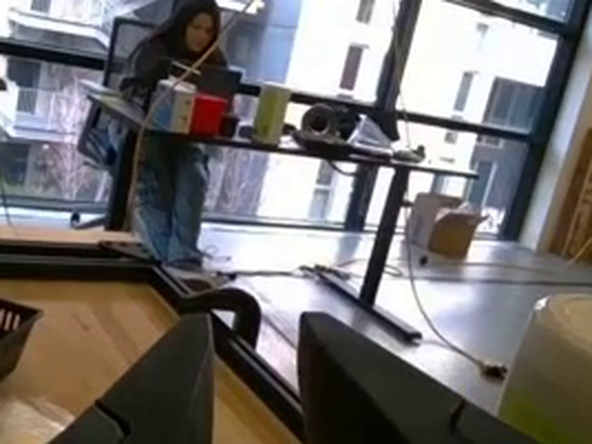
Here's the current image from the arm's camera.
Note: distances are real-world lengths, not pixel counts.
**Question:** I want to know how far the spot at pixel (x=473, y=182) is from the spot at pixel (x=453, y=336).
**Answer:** Roughly 1.77 m.

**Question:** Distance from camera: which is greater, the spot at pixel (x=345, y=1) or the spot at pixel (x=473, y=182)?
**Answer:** The spot at pixel (x=473, y=182) is farther.

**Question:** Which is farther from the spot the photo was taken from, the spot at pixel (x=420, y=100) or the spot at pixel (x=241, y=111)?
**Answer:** I'd go with the spot at pixel (x=420, y=100).

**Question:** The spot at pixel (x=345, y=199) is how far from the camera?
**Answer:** Approximately 4.31 m.

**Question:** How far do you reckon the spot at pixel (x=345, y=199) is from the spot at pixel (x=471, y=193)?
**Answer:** Estimated: 1.07 m.

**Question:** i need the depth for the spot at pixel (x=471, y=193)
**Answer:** Around 4.94 m.

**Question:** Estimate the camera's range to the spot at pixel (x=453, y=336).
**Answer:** It's roughly 3.40 m from the lens.

